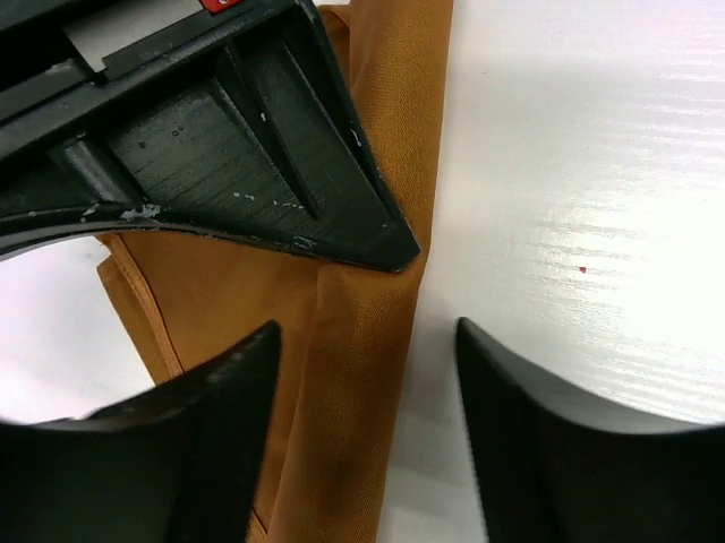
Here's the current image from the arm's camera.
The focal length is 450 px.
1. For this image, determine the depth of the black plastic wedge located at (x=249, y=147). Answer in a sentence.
Looking through the camera, the black plastic wedge located at (x=249, y=147) is about 110 millimeters away.
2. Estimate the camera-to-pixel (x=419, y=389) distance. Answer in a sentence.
Looking through the camera, pixel (x=419, y=389) is about 158 millimeters away.
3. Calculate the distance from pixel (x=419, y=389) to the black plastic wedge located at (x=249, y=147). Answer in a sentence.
The distance from pixel (x=419, y=389) to the black plastic wedge located at (x=249, y=147) is 99 millimeters.
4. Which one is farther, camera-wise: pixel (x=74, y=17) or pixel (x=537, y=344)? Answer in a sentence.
Seen from the camera, of pixel (x=74, y=17) and pixel (x=537, y=344) the further one is pixel (x=537, y=344).
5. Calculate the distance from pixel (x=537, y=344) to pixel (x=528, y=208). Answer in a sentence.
The actual distance between pixel (x=537, y=344) and pixel (x=528, y=208) is close to 46 millimeters.
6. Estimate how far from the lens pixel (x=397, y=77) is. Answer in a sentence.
Pixel (x=397, y=77) appears at a camera distance of 146 millimeters.
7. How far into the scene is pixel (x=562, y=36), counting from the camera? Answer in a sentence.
From the viewpoint of this photo, pixel (x=562, y=36) is 153 millimeters away.
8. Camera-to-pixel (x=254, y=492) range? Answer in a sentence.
The estimated depth of pixel (x=254, y=492) from the camera is 109 millimeters.
